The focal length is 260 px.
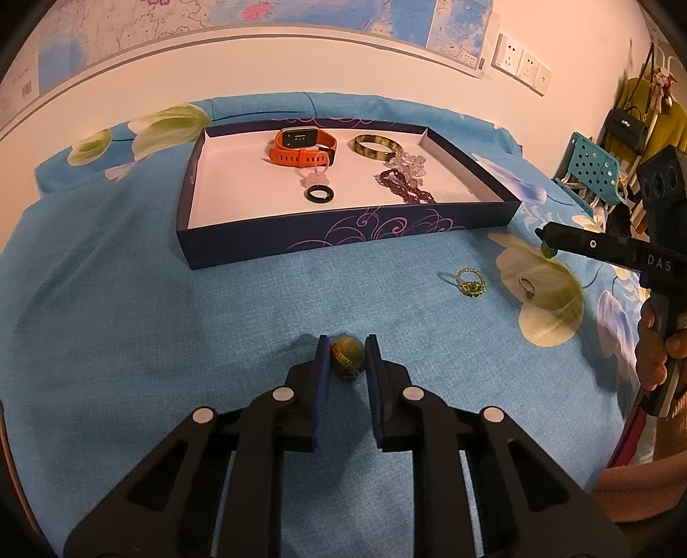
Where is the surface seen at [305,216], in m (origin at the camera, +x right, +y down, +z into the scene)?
(-0.023, -0.035, 0.149)

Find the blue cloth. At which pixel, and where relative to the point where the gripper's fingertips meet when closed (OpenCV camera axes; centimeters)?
(172, 326), offset (-9.4, -0.7, -1.1)

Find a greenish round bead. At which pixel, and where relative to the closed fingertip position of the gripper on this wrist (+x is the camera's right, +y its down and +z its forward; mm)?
(347, 355), offset (1, 2, -11)

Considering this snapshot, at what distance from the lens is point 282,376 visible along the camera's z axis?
117 millimetres

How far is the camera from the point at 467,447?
6.3 cm

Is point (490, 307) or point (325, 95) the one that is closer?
point (490, 307)

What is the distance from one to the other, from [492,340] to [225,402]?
0.158 m

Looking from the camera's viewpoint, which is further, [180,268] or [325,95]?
[325,95]

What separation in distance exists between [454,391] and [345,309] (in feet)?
0.251

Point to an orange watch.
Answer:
[303, 146]

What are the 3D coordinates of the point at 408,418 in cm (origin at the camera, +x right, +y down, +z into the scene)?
(1.9, 4.4, 7.1)

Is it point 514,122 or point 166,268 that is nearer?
point 166,268

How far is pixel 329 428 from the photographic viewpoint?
10.4cm

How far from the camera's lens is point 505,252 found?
0.209 m

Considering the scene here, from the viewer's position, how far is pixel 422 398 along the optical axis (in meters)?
0.076

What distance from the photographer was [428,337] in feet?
0.472

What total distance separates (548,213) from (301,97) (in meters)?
0.396

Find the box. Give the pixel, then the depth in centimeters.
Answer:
(344, 234), 17.2 centimeters

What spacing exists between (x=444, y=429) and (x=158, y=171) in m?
0.307

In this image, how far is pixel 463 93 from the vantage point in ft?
1.306

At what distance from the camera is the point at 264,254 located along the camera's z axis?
6.30 inches
